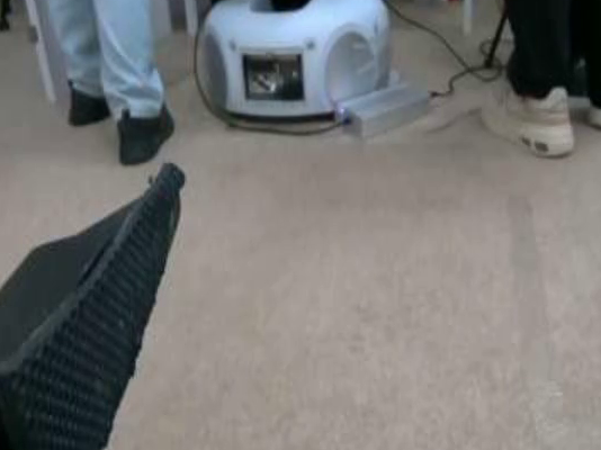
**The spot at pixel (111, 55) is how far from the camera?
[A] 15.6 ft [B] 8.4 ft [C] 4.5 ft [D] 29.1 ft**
C

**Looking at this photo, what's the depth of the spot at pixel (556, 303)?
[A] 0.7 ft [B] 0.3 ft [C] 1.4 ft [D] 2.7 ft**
D

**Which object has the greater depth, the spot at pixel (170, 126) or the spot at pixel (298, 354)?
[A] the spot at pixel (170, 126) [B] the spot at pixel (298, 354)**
A

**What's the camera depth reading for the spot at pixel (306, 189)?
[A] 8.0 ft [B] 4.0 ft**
B

